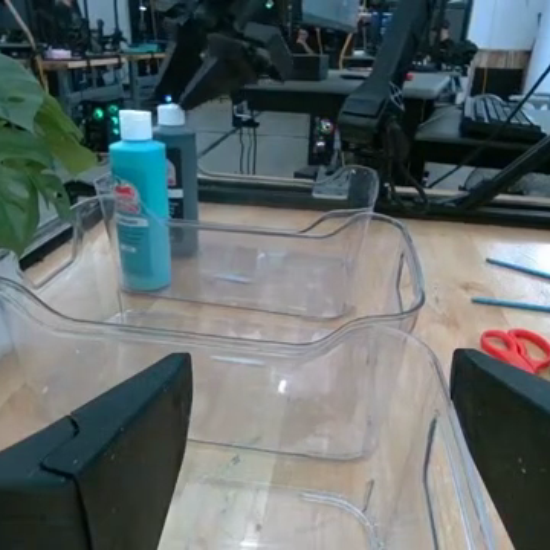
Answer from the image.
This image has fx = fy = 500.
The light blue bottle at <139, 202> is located 35.6 cm from the end effector's fingertips.
